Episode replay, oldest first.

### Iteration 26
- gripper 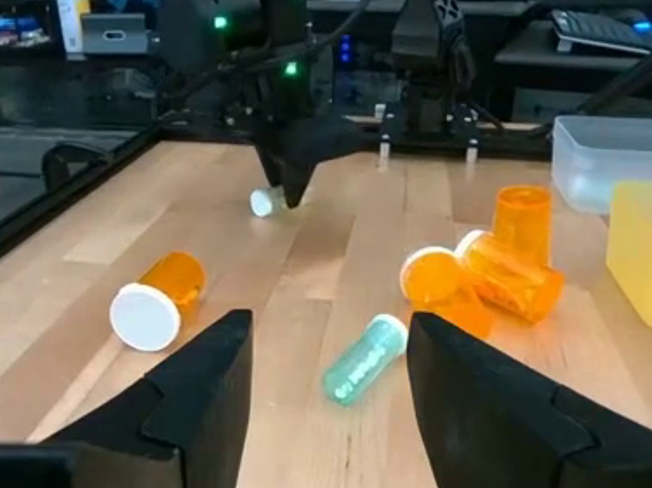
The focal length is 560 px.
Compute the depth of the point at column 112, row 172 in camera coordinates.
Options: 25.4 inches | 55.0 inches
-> 25.4 inches
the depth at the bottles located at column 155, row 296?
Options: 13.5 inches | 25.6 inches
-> 13.5 inches
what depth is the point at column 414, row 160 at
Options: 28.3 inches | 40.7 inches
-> 28.3 inches

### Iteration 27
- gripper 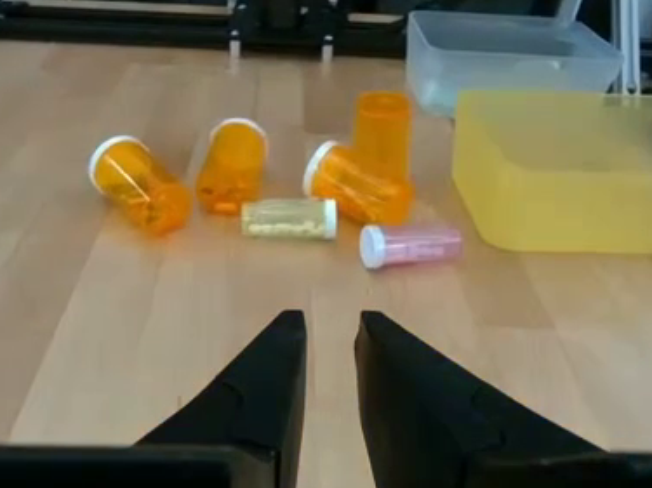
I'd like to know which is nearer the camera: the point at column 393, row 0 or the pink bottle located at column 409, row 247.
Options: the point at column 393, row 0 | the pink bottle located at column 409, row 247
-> the pink bottle located at column 409, row 247
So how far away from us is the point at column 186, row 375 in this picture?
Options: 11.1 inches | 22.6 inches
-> 11.1 inches
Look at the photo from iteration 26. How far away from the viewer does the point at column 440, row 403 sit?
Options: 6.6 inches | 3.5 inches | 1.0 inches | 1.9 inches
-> 3.5 inches
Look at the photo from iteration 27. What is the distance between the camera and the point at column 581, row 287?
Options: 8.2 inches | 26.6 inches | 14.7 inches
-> 14.7 inches
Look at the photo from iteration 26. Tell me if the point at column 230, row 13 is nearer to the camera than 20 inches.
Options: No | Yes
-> Yes
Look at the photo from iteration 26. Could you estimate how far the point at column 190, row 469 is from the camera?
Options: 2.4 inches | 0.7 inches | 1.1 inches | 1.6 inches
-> 2.4 inches
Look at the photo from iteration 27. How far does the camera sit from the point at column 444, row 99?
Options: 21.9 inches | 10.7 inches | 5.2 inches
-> 21.9 inches
